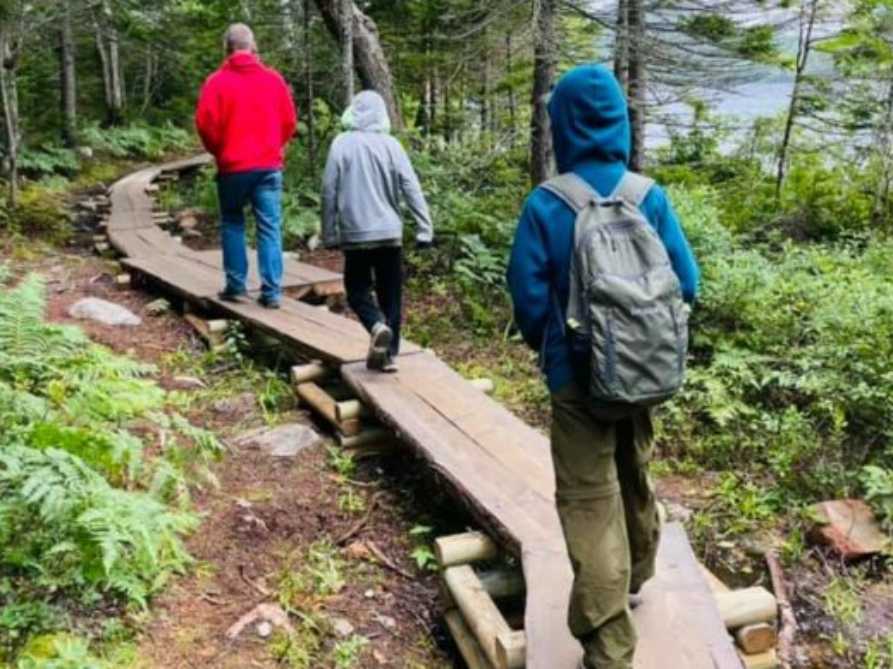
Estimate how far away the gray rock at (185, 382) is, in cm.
637.5
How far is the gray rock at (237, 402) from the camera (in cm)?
614.5
